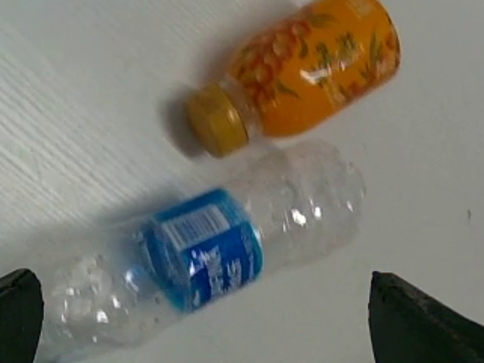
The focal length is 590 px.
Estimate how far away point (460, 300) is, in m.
0.474
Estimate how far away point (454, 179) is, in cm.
46.3
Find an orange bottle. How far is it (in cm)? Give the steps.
Location: (314, 62)
Edge pixels: (196, 133), (389, 19)
Size in the image = √((389 - 196)² + (133 - 19)²) = 224 px
Physical size ≈ 12.1 cm
Depth = focal length · physical size / size in the image = 590 · 12.1 / 224 = 31.9 cm
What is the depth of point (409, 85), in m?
0.433
